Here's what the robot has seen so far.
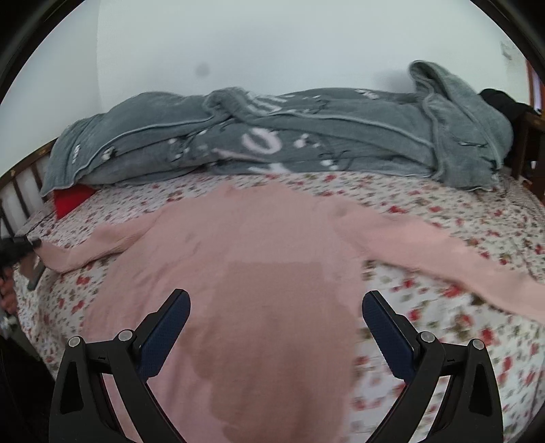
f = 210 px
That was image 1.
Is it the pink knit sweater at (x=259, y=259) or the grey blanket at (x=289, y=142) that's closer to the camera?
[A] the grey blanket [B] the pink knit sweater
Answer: B
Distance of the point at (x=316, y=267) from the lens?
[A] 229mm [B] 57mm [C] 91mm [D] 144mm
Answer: A
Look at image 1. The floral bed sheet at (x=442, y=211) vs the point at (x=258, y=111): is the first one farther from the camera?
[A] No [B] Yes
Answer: A
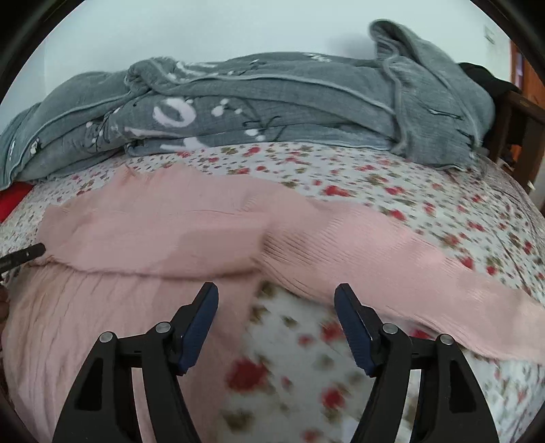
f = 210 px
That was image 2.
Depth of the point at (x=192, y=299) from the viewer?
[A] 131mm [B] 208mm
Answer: A
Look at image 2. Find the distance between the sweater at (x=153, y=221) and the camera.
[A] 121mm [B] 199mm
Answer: B
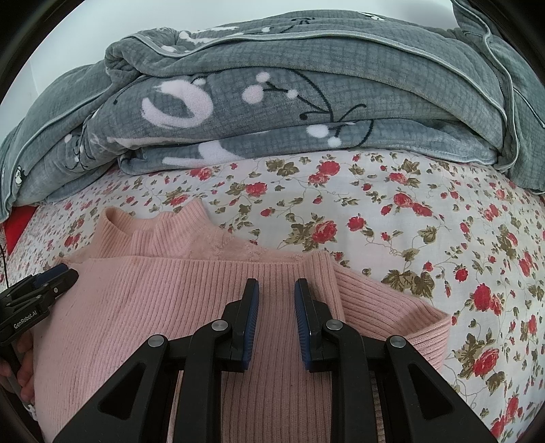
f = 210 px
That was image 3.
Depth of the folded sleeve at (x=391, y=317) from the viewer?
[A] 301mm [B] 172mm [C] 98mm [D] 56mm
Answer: C
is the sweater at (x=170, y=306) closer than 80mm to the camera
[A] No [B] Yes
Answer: A
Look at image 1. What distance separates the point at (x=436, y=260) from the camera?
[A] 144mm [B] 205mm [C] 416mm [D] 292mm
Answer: B
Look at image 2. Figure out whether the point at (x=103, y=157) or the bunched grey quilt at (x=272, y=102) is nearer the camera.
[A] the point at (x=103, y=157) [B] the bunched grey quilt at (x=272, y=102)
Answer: B
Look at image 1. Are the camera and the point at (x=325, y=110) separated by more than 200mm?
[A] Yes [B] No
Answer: A
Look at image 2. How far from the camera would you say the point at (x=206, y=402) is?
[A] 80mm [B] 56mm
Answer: A
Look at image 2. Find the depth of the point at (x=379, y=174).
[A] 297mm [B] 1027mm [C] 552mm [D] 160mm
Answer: A
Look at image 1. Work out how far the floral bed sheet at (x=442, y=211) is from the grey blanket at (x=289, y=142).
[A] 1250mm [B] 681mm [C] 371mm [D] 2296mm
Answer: C
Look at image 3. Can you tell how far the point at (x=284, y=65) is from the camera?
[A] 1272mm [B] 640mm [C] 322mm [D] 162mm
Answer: D
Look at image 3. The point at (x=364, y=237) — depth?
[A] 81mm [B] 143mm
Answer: B
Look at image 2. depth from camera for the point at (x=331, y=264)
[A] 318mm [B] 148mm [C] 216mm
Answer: B
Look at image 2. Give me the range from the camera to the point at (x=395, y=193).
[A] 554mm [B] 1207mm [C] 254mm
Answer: C
